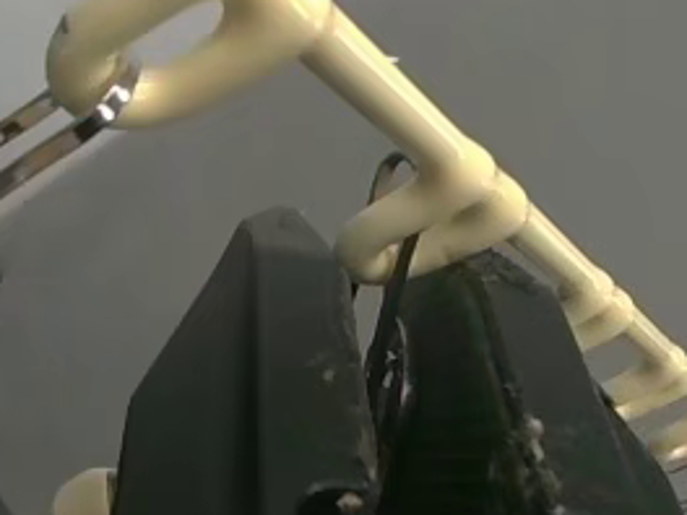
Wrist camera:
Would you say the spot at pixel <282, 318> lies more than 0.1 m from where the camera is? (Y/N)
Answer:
N
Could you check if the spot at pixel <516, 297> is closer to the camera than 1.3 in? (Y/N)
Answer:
N
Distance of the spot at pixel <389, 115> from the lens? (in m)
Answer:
Its depth is about 0.087 m.
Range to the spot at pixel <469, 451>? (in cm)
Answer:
7.3 cm, roughly.
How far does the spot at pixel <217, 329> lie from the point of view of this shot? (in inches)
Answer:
Maybe 3.0 in.
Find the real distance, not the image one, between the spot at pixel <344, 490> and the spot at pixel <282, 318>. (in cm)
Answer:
Somewhere around 1.5 cm.
